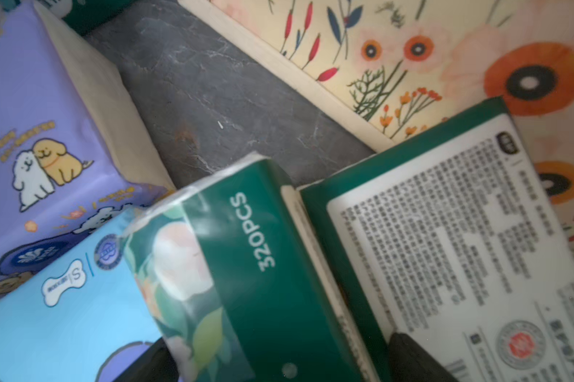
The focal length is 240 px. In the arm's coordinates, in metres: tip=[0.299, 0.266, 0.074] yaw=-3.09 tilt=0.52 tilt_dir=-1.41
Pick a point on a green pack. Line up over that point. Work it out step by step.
Green pack: at (244, 273)
Where the gripper would land: (284, 346)
Gap right in the image ≈ -0.011 m
Gap up in the image ≈ 0.032 m
Image right, in the arm's axes = (cos(yaw), sin(yaw)) = (cos(-3.09), sin(-3.09)) = (-0.999, -0.052)
Image up, in the arm's axes = (-sin(yaw), cos(yaw)) = (0.052, -0.999)
Move = gap right · image right + gap up · image up = -0.011 · (-0.999, -0.052) + 0.032 · (0.052, -0.999) = (0.013, -0.031) m
Goal = tip + move = (0.299, 0.266) + (0.013, -0.031) = (0.312, 0.235) m
Distance to move = √(0.013² + (-0.031)²) = 0.034 m
Lined up before the move (within 0.02 m)? 0.034 ≥ 0.02, so no
